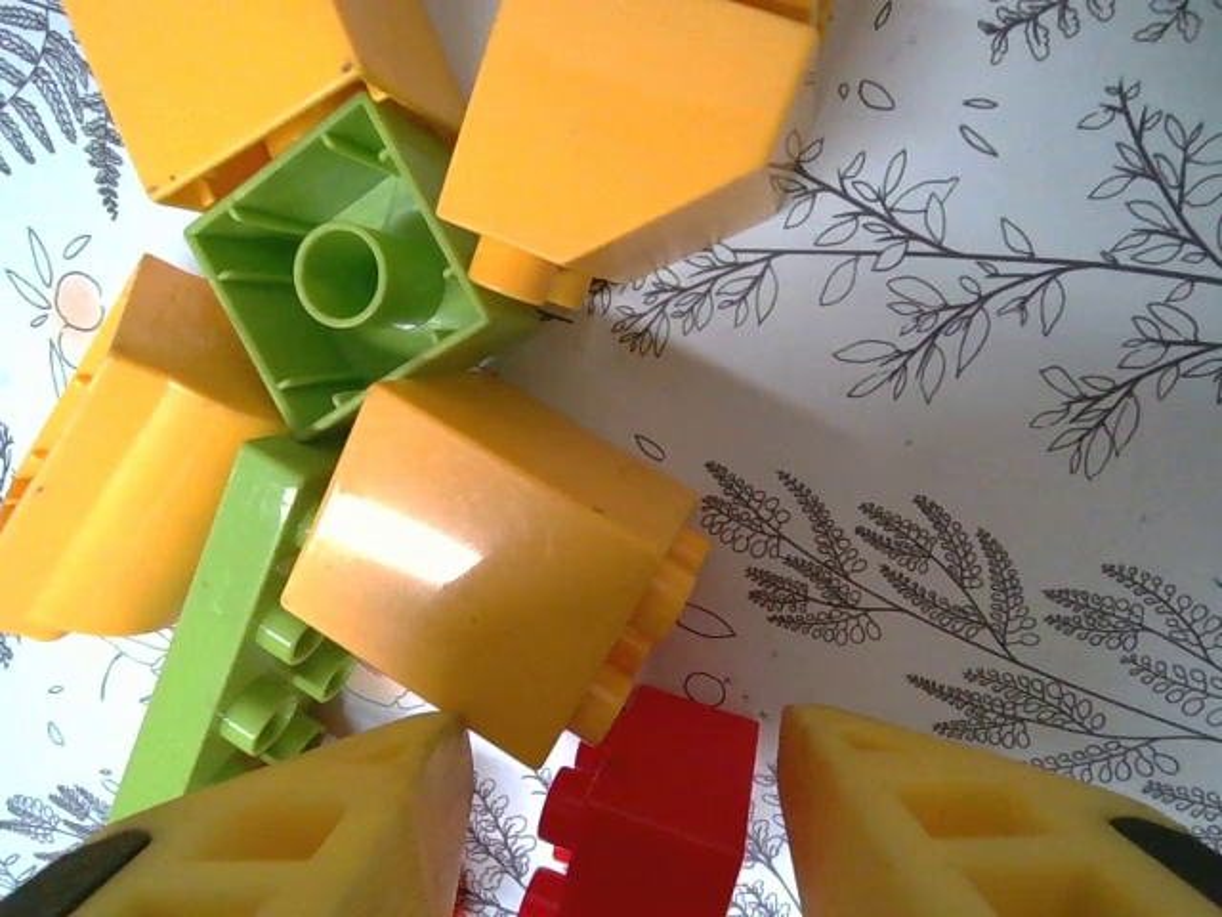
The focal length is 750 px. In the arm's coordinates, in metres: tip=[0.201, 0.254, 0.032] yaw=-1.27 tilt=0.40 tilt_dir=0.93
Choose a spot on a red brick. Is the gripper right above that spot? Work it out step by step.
Red brick: pixel (659, 803)
Going straight down, the gripper lands at: (626, 741)
Offset right in the picture ≈ 0.005 m
Offset up in the picture ≈ -0.006 m
Picture right, in the arm's axes = (cos(yaw), sin(yaw)) = (cos(-1.27), sin(-1.27)) = (0.296, -0.955)
Picture up, in the arm's axes = (-sin(yaw), cos(yaw)) = (0.955, 0.296)
Move = offset right * picture right + offset up * picture up = 0.005 * (0.296, -0.955) + (-0.006) * (0.955, 0.296) = (-0.004, -0.007) m
Goal = tip + move = (0.201, 0.254) + (-0.004, -0.007) = (0.197, 0.247) m
Distance to move = sqrt((-0.004)^2 + (-0.007)^2) = 0.008 m
Lined up (within 0.02 m)? 0.008 < 0.02, so yes
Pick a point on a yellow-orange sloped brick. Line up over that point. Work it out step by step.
Yellow-orange sloped brick: pixel (497, 574)
Going straight down, the gripper lands at: (626, 741)
Offset right in the picture ≈ -0.013 m
Offset up in the picture ≈ 0.024 m
Picture right, in the arm's axes = (cos(yaw), sin(yaw)) = (cos(-1.27), sin(-1.27)) = (0.296, -0.955)
Picture up, in the arm's axes = (-sin(yaw), cos(yaw)) = (0.955, 0.296)
Move = offset right * picture right + offset up * picture up = -0.013 * (0.296, -0.955) + 0.024 * (0.955, 0.296) = (0.019, 0.020) m
Goal = tip + move = (0.201, 0.254) + (0.019, 0.020) = (0.220, 0.274) m
Distance to move = sqrt(0.019^2 + 0.020^2) = 0.028 m
Lined up to begin with (within 0.02 m)? 0.028 >= 0.02, so no
